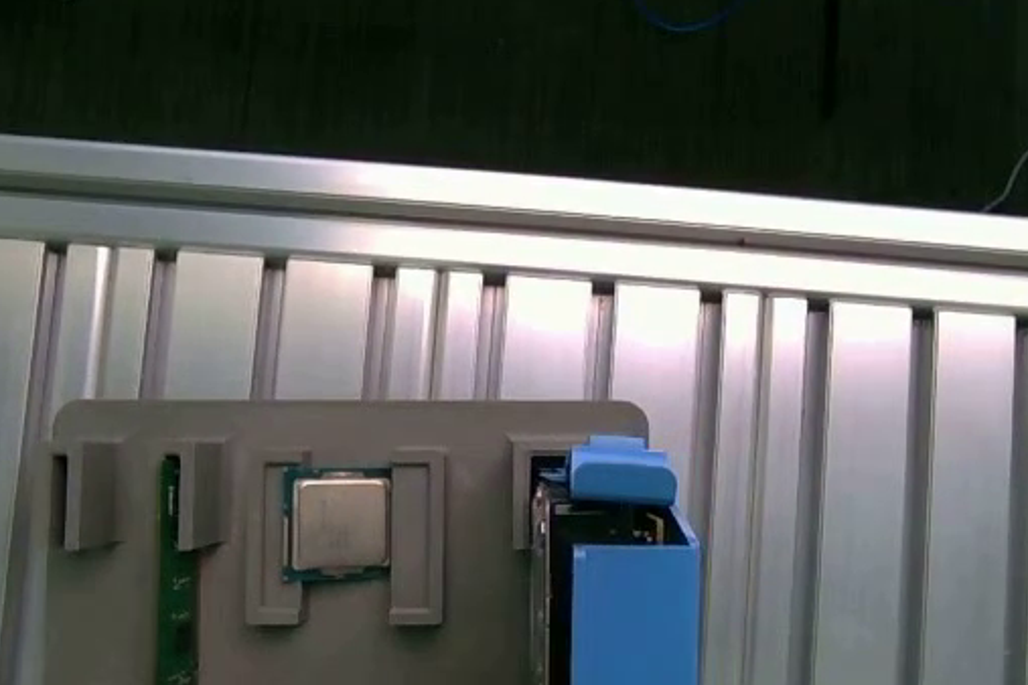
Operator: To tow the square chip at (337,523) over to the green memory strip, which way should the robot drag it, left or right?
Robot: Left
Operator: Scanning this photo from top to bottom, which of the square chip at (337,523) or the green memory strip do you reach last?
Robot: The green memory strip
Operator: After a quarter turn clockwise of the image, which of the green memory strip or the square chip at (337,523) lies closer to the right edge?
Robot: The square chip
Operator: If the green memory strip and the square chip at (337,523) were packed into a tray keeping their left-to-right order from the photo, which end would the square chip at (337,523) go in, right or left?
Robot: Right
